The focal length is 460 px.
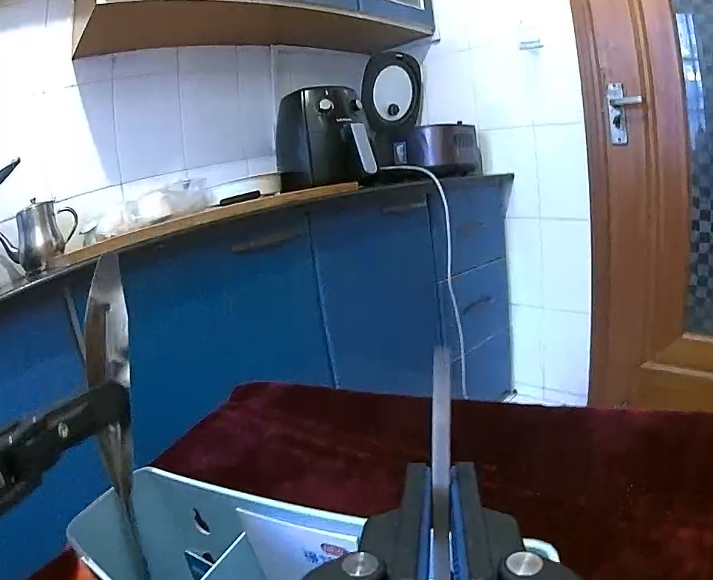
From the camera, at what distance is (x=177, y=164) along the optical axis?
1.16 meters

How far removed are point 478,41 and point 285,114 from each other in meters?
0.68

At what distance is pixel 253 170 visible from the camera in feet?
4.35

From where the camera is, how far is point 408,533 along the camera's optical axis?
0.264ft

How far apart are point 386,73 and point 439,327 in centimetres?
83.6

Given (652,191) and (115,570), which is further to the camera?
(652,191)

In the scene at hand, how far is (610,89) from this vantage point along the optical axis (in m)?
1.03

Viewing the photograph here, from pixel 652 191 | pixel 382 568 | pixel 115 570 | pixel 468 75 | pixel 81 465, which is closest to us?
pixel 382 568

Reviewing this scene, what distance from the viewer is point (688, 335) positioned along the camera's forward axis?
103.3 cm

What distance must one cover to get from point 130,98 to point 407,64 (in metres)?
0.87

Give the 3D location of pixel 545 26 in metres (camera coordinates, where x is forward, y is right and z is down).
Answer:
(1.122, 0.518, -0.826)

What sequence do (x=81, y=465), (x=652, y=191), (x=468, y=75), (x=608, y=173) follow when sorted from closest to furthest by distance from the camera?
(x=81, y=465) < (x=652, y=191) < (x=608, y=173) < (x=468, y=75)

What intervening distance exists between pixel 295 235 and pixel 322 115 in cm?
41.6

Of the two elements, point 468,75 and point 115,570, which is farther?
point 468,75

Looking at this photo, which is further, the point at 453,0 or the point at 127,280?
the point at 453,0

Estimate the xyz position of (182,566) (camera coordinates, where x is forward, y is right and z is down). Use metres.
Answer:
(0.195, -0.099, 0.138)

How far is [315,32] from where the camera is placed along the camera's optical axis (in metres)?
1.25

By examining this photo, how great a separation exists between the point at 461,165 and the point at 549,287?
0.48 metres

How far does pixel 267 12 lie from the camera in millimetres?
1025

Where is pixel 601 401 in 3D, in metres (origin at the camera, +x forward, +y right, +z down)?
(1.264, 0.780, 0.343)

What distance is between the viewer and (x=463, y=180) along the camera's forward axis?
119.5 cm

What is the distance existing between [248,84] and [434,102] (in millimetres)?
626

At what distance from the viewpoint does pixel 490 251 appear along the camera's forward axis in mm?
1349
